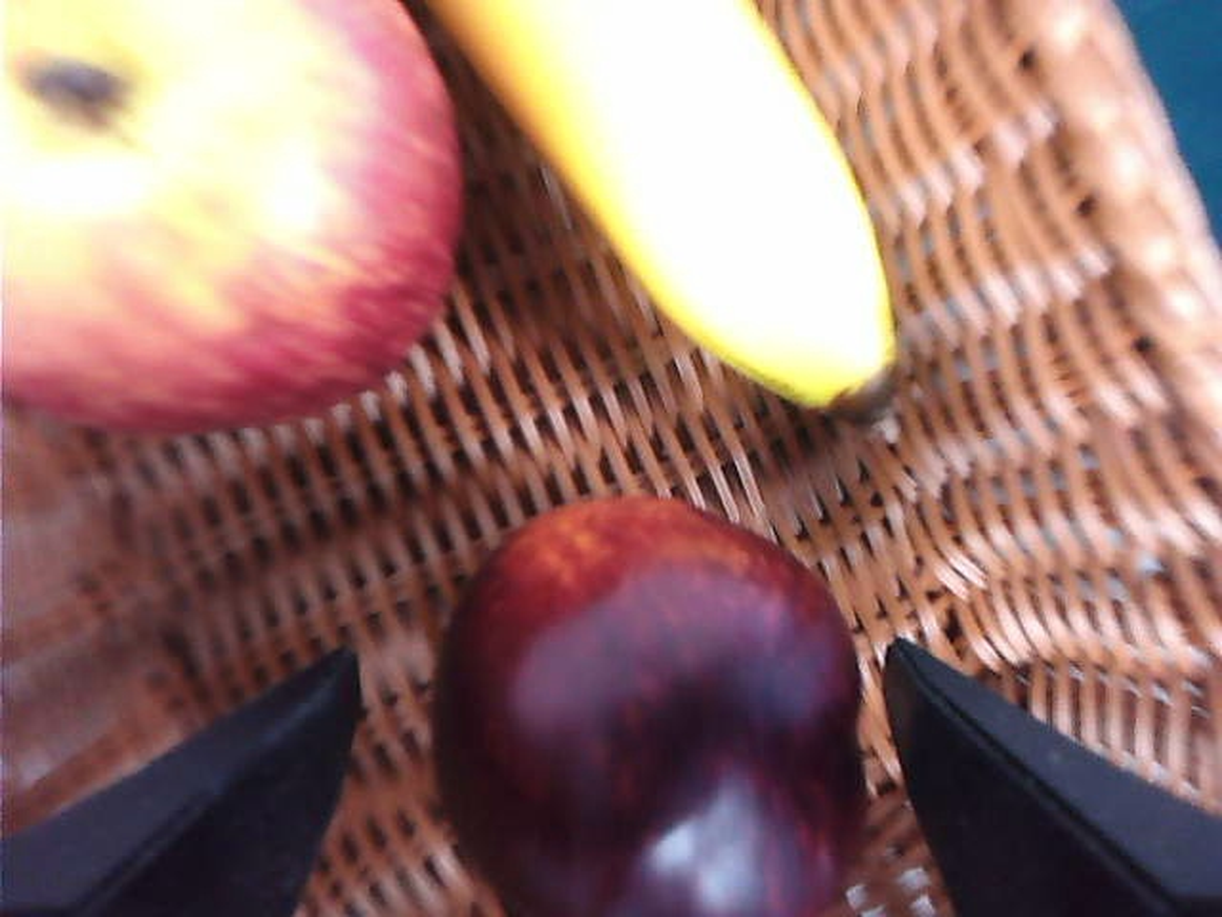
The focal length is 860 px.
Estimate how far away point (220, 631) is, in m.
0.153
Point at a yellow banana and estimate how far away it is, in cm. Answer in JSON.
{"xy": [690, 191], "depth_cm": 12.1}
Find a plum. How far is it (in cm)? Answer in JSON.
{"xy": [650, 707], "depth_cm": 10.1}
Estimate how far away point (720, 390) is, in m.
0.163
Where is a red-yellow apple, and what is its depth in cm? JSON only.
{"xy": [210, 213], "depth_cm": 9.1}
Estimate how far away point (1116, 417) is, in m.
0.123
